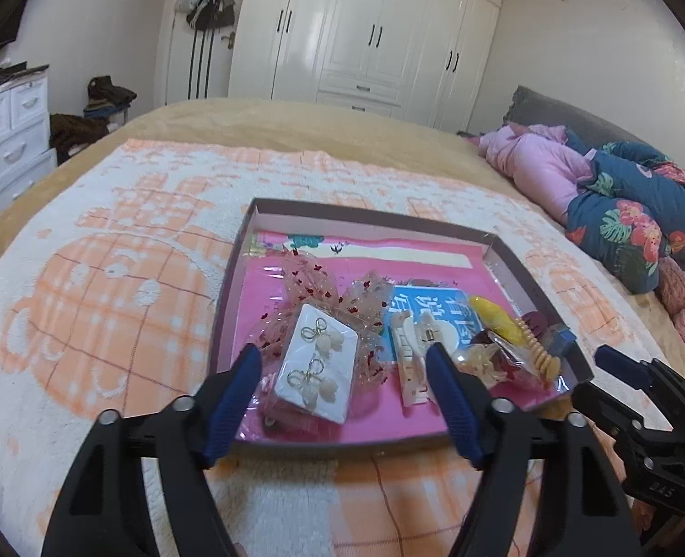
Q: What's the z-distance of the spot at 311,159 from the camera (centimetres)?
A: 47.4cm
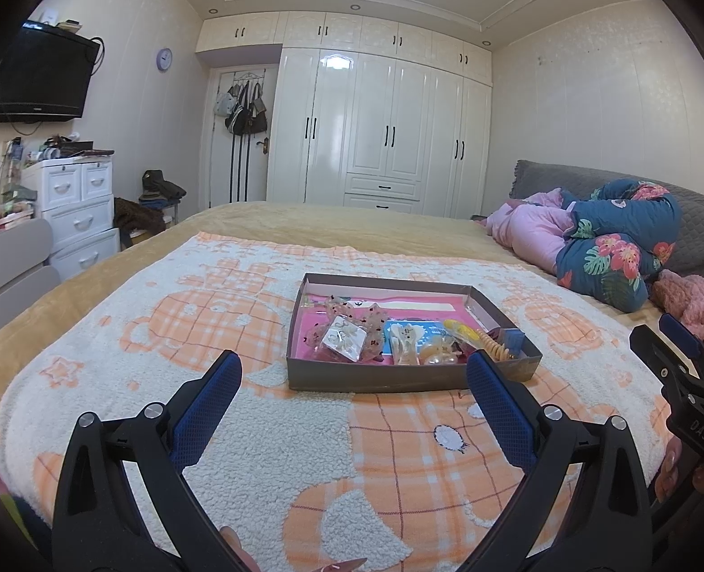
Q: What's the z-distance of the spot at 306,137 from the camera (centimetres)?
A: 241.0cm
